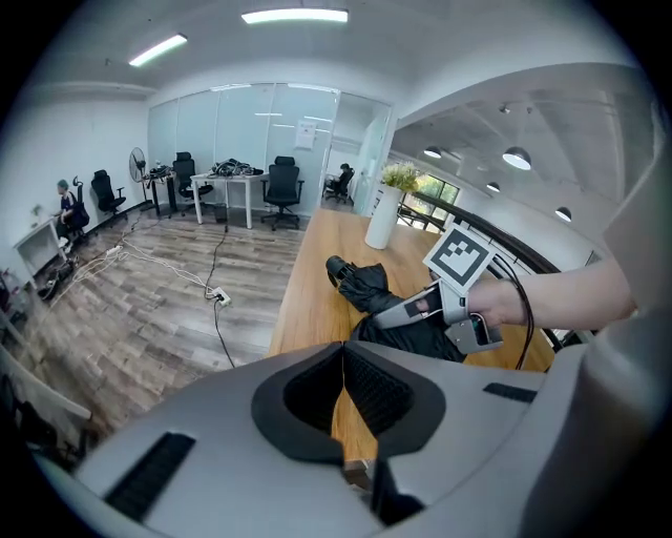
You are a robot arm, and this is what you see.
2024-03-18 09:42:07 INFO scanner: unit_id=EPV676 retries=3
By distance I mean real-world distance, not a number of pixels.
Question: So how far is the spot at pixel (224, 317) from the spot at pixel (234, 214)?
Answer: 223.5 cm

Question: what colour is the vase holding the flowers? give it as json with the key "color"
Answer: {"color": "white"}

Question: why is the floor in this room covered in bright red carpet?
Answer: it isn't red carpet, the floor is a greyish wood-look plank floor.

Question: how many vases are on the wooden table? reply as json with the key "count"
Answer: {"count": 1}

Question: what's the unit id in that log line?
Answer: the unit id is EPV676.

